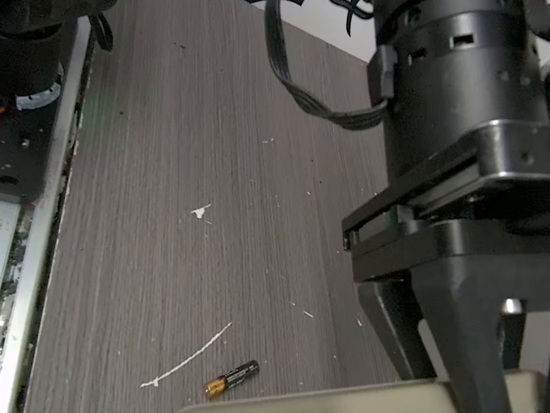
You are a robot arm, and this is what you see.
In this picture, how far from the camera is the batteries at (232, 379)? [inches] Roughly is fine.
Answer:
13 inches
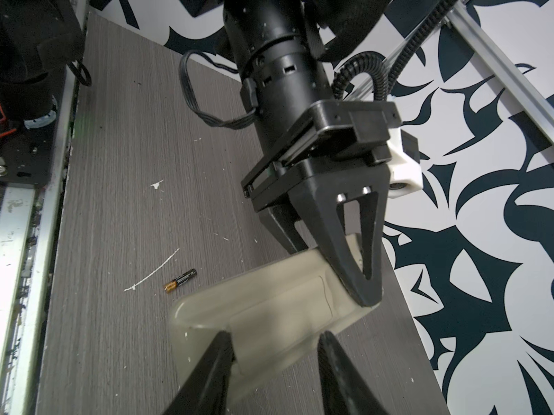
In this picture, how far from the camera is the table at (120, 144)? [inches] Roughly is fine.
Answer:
14 inches
